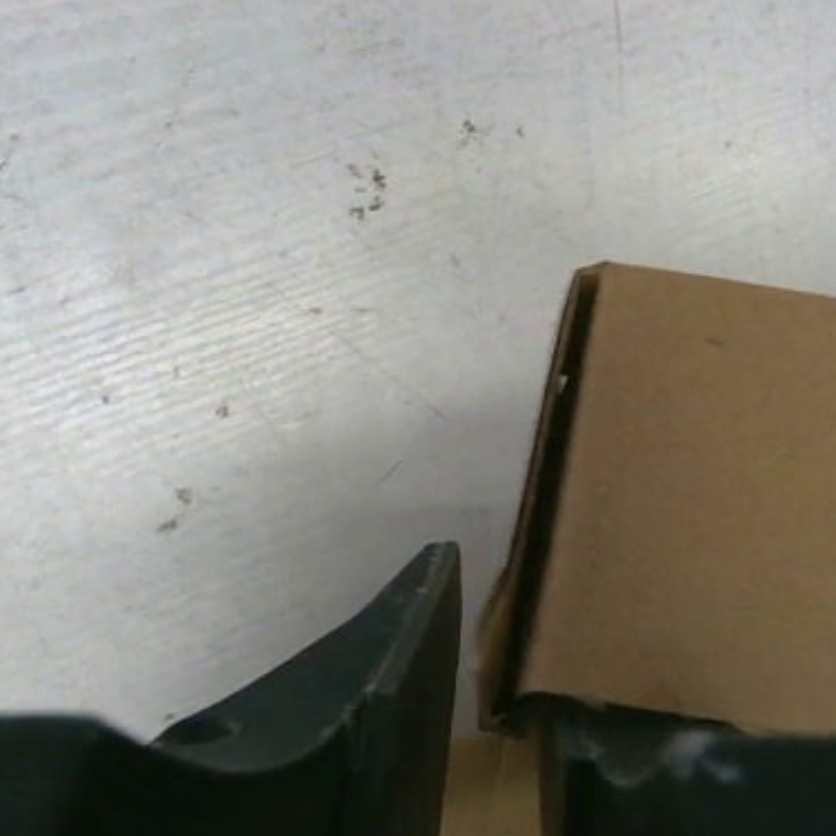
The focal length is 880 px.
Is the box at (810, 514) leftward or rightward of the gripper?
right
